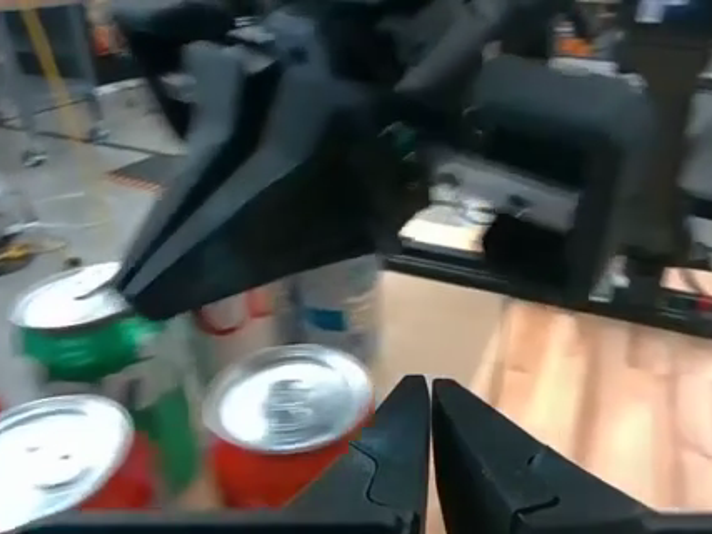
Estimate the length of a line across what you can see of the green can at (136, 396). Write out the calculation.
Actual size: about 12.4 cm
Edge pixels: (41, 281), (196, 469)
Size in the image = sqrt((196 - 41)^2 + (469 - 281)^2) = 244 px
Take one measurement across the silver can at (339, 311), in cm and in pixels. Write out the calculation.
Actual size: about 5.6 cm
Edge pixels: (299, 311), (379, 311)
Size in the image = 379 - 299 = 80 px
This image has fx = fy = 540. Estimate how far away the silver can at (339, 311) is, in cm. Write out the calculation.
Depth = focal length * actual size / size in the image = 540 * 5.6 / 80 = 37.8 cm
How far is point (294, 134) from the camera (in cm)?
14.1
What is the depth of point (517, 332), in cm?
66.3
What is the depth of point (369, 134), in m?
0.14
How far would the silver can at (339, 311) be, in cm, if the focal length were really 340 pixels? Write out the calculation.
Depth = focal length * actual size / size in the image = 340 * 5.6 / 80 = 23.8 cm
